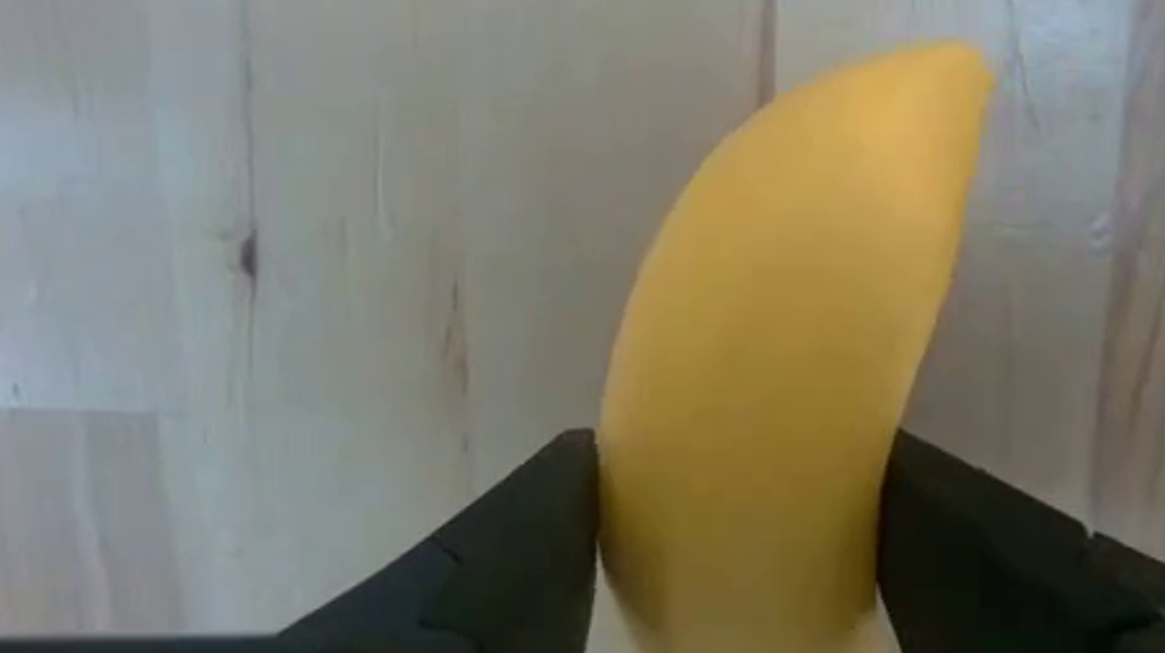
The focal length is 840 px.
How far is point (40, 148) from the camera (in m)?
0.127
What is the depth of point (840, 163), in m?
0.084
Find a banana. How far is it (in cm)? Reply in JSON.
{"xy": [794, 274], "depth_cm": 8.5}
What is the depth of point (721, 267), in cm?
8.7
